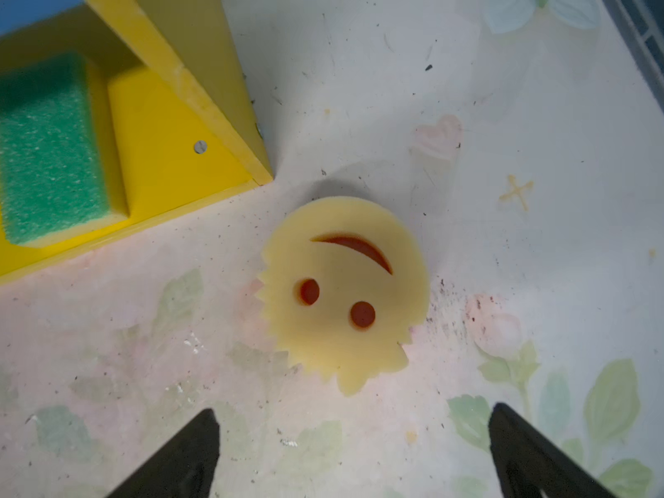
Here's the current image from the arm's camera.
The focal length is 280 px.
Question: If you index the photo as a matrix with rows counted from the top, does the green sponge at [51, 128] sit in an earlier row than the smiley sponge at [344, 293]?
Answer: yes

Question: After rotating this photo by 180 degrees, is the green sponge at [51, 128] to the left or right of the smiley sponge at [344, 293]?
Answer: right

Question: If objects are stored in an array ordered by image column, with index 0 at the left, which gets the last index: the smiley sponge at [344, 293] or the green sponge at [51, 128]?
Answer: the smiley sponge

